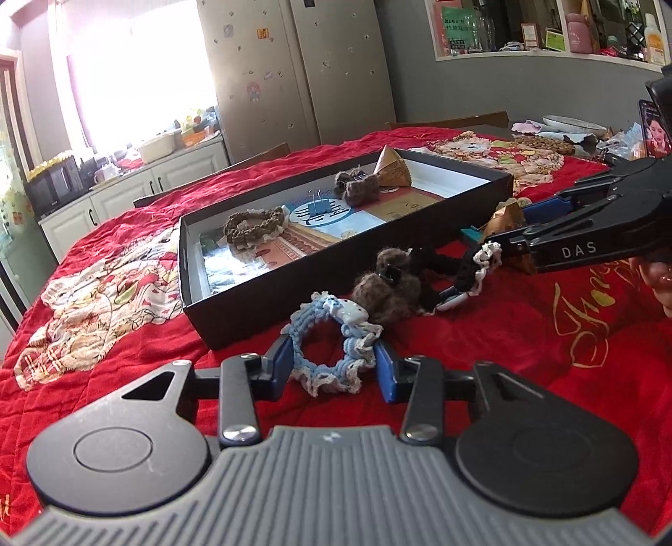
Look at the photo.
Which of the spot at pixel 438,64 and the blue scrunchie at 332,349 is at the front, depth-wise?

the blue scrunchie at 332,349

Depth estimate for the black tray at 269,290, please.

~20.0 cm

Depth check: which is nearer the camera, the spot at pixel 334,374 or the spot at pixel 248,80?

the spot at pixel 334,374

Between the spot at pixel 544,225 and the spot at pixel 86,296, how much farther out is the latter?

~15.0 cm

